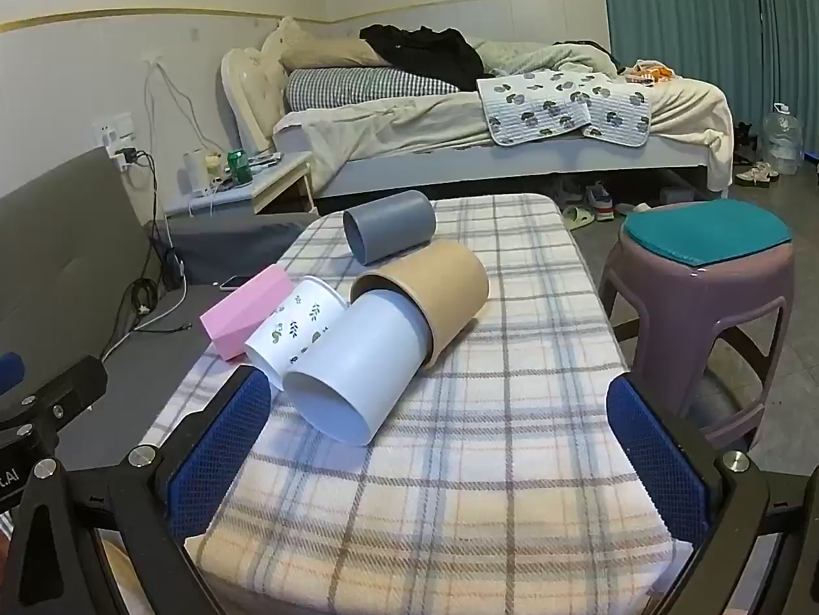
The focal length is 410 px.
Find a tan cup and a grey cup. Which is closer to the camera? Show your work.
Tan cup: pixel (441, 289), depth ≈ 30.0 cm
Grey cup: pixel (390, 227), depth ≈ 47.6 cm
Comparison: 30.0 < 47.6
Closer to the camera: tan cup
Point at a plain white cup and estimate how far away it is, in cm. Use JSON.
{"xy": [362, 371], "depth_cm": 23.8}
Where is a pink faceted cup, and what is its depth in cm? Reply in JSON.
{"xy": [247, 312], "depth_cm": 34.0}
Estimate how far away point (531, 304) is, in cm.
37.5
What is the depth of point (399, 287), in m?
0.297
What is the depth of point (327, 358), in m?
0.237
